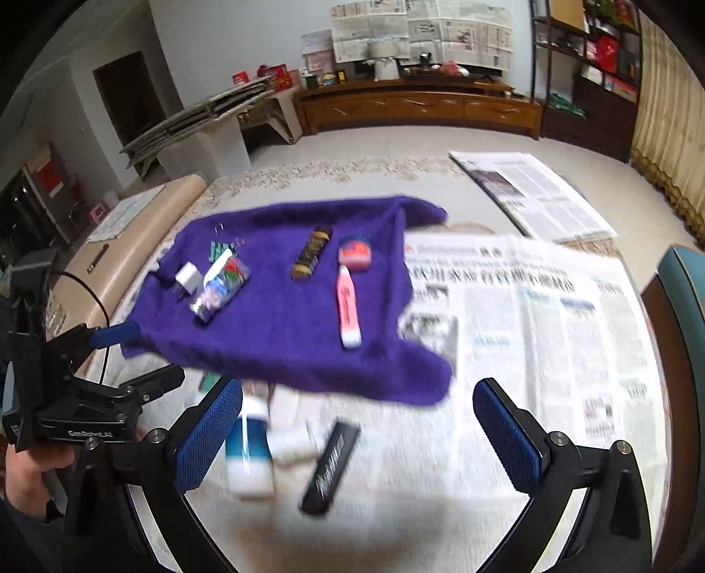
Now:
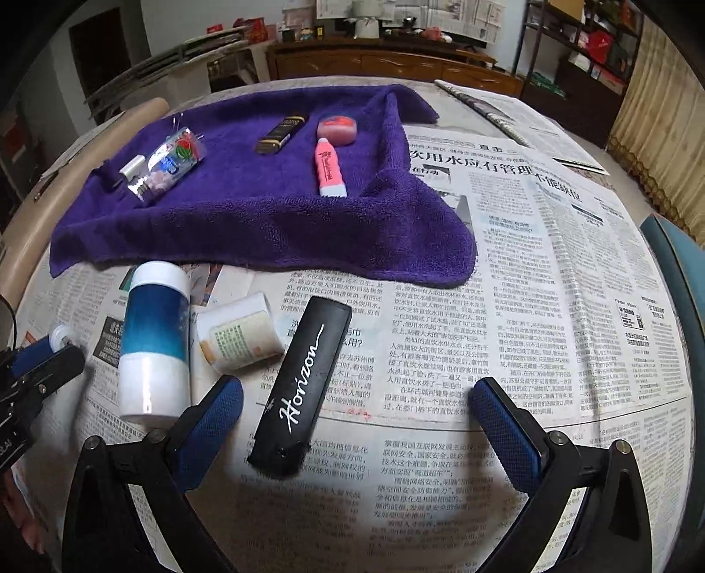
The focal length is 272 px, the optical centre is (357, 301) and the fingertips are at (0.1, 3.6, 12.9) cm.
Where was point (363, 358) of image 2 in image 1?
[367, 456]
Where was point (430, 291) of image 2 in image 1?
[415, 413]
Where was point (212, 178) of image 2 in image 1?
[258, 303]
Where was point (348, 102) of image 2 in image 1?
[365, 214]
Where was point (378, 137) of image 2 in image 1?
[387, 269]
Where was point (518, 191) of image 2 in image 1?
[507, 304]
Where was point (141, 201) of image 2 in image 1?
[202, 318]
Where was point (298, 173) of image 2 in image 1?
[325, 306]
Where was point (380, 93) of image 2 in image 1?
[391, 208]
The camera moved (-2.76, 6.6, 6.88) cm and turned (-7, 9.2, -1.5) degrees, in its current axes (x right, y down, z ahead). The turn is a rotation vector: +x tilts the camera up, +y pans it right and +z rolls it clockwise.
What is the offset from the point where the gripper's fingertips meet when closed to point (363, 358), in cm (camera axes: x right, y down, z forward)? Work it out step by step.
In image 1: (367, 456)
Lens distortion: too large to triangulate
Depth by eye: about 11.9 cm
Right of the camera = (x - centre x) * depth / focal length = (363 - 357) * 11.9 / 272 = 0.3 cm
Down from the camera = (y - centre y) * depth / focal length = (358 - 301) * 11.9 / 272 = 2.5 cm
From the fingertips = (right, down, depth) - fingertips = (0.3, 2.5, 11.9) - (0.1, 3.6, 12.9) = (0.2, -1.1, -1.0) cm
Is that point where the fingertips would close? maybe
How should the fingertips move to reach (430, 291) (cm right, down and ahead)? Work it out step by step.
In image 1: (415, 413)
Lens distortion: too large to triangulate
Depth by eye: about 13.6 cm
Right of the camera = (x - centre x) * depth / focal length = (430 - 357) * 13.6 / 272 = 3.6 cm
Down from the camera = (y - centre y) * depth / focal length = (291 - 301) * 13.6 / 272 = -0.5 cm
From the fingertips = (right, down, depth) - fingertips = (3.6, -0.5, 13.6) - (0.1, 3.6, 12.9) = (3.5, -4.1, 0.7) cm
Is that point where the fingertips would close? no
